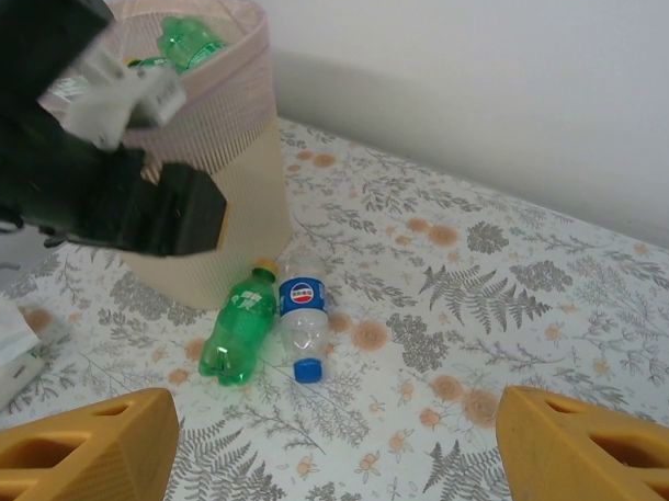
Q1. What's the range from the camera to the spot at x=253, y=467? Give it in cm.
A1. I'd estimate 42.7 centimetres.

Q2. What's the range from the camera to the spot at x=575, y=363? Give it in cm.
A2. I'd estimate 47.1 centimetres.

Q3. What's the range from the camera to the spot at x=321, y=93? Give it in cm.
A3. I'd estimate 83.9 centimetres.

